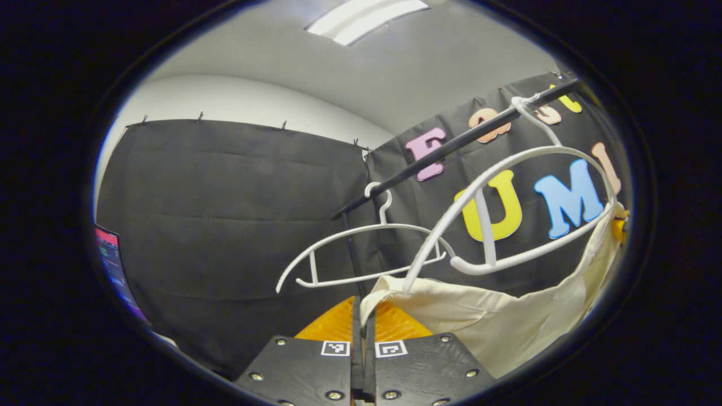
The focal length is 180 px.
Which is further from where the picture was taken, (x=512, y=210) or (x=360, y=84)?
(x=360, y=84)

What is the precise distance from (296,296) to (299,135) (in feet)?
3.758

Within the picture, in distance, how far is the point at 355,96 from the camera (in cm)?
194.5

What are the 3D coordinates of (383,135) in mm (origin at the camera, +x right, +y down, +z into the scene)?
(336, -1166, 2450)

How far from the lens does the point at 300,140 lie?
44.61 inches

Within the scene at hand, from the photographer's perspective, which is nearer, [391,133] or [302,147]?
[302,147]

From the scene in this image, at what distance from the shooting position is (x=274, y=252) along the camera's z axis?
73.2 cm

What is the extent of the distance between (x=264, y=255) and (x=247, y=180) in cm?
43.8

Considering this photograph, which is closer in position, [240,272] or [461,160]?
[240,272]

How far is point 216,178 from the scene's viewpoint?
0.677 m

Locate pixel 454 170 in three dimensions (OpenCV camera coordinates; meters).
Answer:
(0.507, -0.215, 0.864)

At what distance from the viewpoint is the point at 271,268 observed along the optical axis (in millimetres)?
690

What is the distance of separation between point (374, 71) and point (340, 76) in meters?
0.398

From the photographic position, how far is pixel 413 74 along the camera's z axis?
1.603 metres

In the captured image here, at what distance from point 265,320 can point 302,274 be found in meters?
0.328

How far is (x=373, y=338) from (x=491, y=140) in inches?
40.85

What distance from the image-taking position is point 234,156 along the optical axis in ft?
2.570

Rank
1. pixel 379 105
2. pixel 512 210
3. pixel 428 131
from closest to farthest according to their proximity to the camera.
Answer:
pixel 512 210, pixel 428 131, pixel 379 105

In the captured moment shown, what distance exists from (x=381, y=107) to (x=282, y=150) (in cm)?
184.4

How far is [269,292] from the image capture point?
2.077ft

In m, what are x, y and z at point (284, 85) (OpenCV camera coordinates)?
(-0.939, -1.659, 1.590)

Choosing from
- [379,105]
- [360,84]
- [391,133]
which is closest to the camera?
[360,84]

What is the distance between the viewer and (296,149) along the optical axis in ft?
3.509
